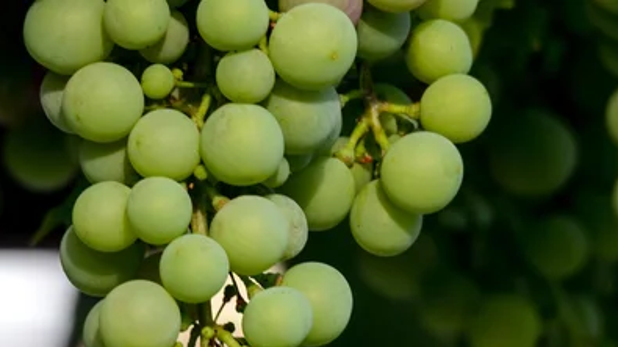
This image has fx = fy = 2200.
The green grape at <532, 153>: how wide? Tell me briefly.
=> 0.7 in wide.
